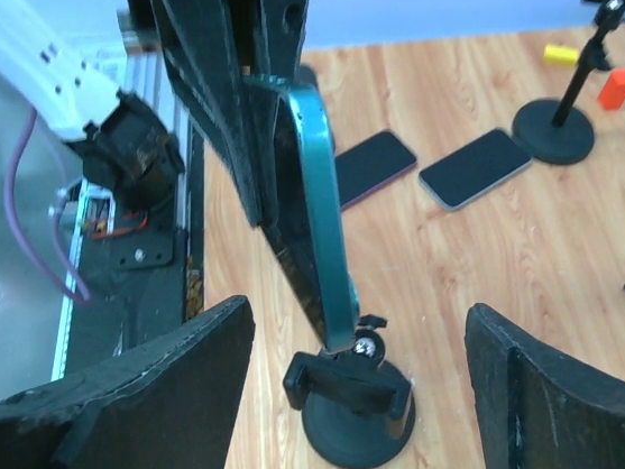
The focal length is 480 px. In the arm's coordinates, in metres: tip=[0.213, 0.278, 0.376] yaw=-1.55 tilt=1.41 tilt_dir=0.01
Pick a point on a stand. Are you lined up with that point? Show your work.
Stand: at (355, 405)
Going straight down, the gripper lands at: (348, 459)
Error right in the image ~ 0.002 m
Error up in the image ~ 0.008 m
Image right, in the arm's axes = (cos(yaw), sin(yaw)) = (cos(-1.55), sin(-1.55)) = (0.021, -1.000)
Image up, in the arm's axes = (-sin(yaw), cos(yaw)) = (1.000, 0.021)
Move = error right * image right + error up * image up = 0.002 * (0.021, -1.000) + 0.008 * (1.000, 0.021) = (0.008, -0.002) m
Goal = tip + move = (0.213, 0.278) + (0.008, -0.002) = (0.221, 0.276) m
Distance to move = sqrt(0.008**2 + (-0.002)**2) = 0.008 m
Lined up (within 0.02 m)? 0.008 < 0.02, so yes
